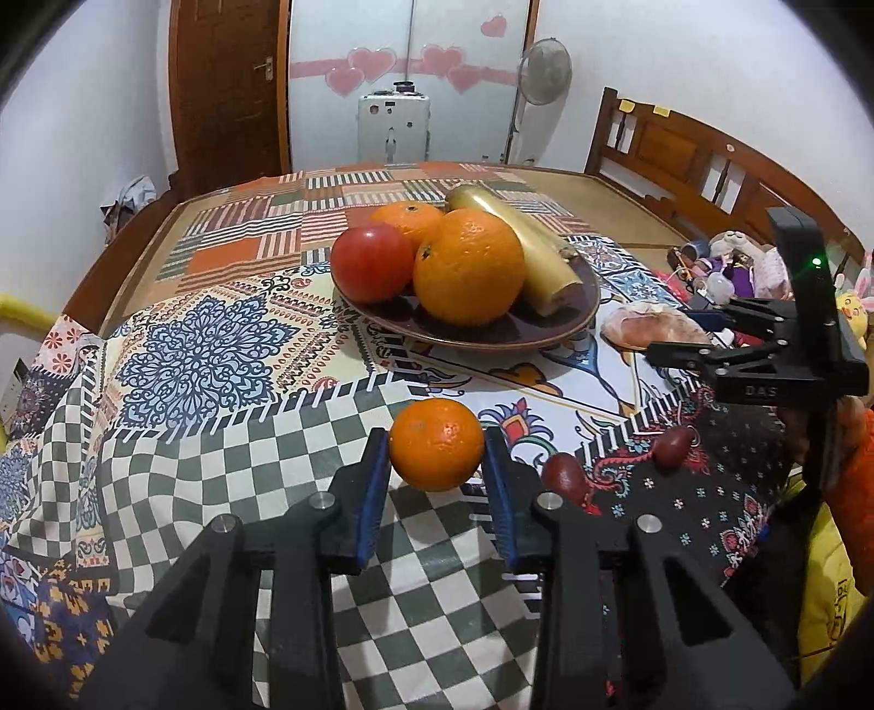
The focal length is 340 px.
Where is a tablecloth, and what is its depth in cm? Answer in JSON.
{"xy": [219, 338], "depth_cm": 19.8}
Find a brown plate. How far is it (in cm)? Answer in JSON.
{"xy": [469, 336], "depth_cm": 18.3}
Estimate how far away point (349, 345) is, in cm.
20.1
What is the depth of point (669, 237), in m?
1.006
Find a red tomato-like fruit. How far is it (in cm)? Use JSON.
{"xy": [373, 262], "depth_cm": 17.1}
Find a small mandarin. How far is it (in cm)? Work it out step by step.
Location: (437, 444)
Endpoints: (389, 446), (484, 442)
Span in the image = √((484 − 389)² + (446 − 442)²) = 95 px
Actual span ≈ 3.2 cm
Distance from the camera = focal length × actual span / span in the image = 340 × 3.2 / 95 = 11.5 cm
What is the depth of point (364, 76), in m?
1.428
